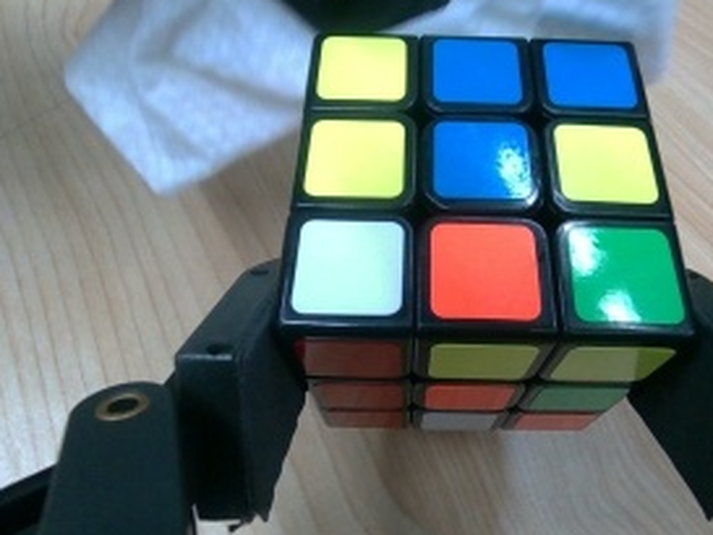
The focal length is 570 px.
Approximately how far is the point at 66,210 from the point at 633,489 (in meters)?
0.187

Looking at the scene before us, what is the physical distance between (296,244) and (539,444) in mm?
108

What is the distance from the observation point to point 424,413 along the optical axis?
0.092 meters

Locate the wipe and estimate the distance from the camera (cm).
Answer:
(197, 79), 11.8 cm

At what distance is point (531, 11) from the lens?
0.102 metres

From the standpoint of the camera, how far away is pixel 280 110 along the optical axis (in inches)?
4.64

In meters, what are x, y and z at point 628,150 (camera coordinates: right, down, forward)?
(0.037, -0.016, 0.074)

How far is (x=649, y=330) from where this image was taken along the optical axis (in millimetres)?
63

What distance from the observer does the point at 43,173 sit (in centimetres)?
19.7

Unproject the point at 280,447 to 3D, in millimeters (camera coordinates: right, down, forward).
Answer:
(-10, 25, 79)

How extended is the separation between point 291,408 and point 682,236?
16.5 cm

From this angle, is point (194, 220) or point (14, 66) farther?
point (14, 66)

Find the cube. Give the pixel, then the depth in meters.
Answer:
(484,183), 0.072 meters

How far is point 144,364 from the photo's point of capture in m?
0.159

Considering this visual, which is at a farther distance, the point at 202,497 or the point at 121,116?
the point at 121,116

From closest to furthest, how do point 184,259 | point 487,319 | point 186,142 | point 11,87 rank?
point 487,319
point 186,142
point 184,259
point 11,87

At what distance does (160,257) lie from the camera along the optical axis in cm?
17.9

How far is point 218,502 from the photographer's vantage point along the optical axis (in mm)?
70

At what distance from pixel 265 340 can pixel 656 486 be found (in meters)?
0.124
